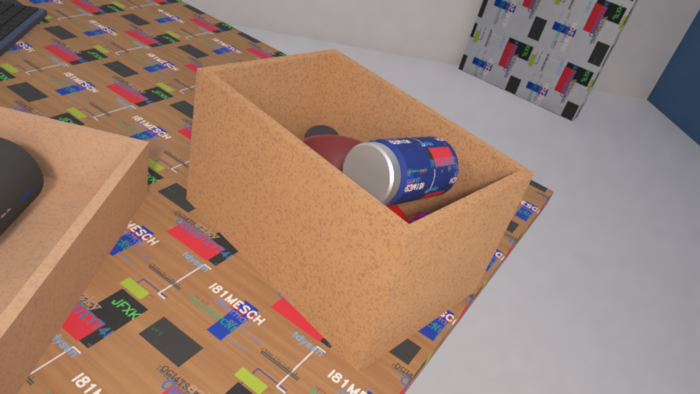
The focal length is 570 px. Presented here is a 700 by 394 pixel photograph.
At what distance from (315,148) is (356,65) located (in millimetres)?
130

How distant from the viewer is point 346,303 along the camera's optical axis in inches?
20.53

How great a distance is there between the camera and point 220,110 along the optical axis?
579mm

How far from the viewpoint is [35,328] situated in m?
0.45

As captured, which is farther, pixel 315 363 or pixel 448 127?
pixel 448 127

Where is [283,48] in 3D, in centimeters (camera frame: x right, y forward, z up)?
(-32.3, 279.4, 72.5)

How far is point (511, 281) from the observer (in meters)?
1.74

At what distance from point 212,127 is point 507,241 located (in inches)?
16.35

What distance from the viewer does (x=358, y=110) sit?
70.8 cm

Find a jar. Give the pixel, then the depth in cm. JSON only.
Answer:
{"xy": [402, 168], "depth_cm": 50.3}

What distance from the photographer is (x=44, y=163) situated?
0.64 metres

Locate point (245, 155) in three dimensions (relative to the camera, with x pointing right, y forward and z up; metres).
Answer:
(-0.104, 0.570, 0.042)

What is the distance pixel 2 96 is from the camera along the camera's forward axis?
30.25 inches

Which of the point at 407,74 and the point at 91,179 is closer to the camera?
the point at 91,179

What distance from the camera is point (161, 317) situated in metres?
0.54

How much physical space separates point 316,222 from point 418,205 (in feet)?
0.65

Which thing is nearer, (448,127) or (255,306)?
(255,306)

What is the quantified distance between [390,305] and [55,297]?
281 mm
